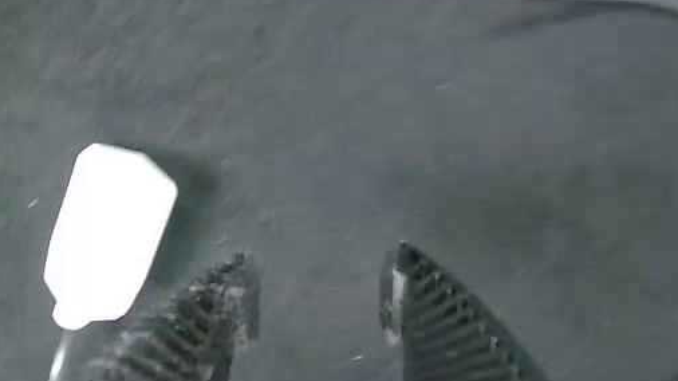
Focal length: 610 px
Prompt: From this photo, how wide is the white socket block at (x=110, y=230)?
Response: 3.4cm

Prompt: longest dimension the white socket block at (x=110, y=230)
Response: 6.7cm

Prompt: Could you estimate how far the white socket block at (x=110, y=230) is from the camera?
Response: 20.3cm

